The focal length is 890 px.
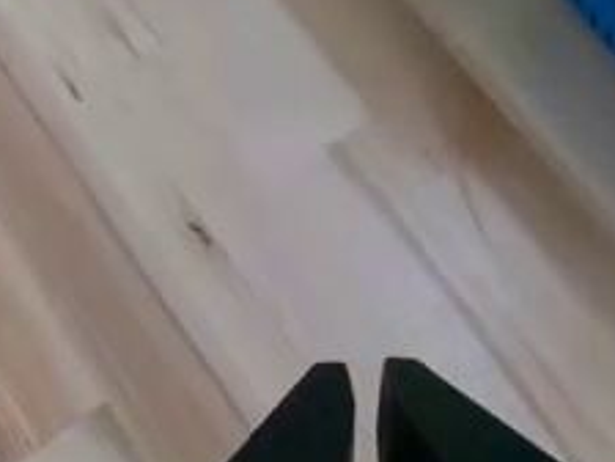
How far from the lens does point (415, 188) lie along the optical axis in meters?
0.313

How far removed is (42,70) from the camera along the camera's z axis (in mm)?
345

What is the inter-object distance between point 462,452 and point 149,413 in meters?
0.236

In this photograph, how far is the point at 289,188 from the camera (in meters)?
0.318

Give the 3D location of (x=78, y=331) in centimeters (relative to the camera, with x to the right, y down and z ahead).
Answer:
(-8.1, 3.5, 31.1)

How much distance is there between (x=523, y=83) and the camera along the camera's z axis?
0.267m

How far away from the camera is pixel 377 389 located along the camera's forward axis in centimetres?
9.6

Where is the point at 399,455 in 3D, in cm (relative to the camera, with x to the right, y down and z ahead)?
(0.9, 2.2, 8.6)

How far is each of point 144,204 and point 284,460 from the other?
0.834 feet

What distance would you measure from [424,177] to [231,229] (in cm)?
7.0

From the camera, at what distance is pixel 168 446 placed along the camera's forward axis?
0.297 metres

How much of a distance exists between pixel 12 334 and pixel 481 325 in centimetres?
16.4

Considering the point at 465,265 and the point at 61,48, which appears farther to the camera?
the point at 61,48

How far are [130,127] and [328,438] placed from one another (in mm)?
267

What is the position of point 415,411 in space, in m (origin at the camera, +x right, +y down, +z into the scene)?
(0.011, 0.018, 0.088)

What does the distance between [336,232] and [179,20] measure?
0.106m

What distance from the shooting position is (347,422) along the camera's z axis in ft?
0.283

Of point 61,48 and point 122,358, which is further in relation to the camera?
point 61,48

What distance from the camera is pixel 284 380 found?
29.9 cm

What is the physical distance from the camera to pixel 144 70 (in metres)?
0.339
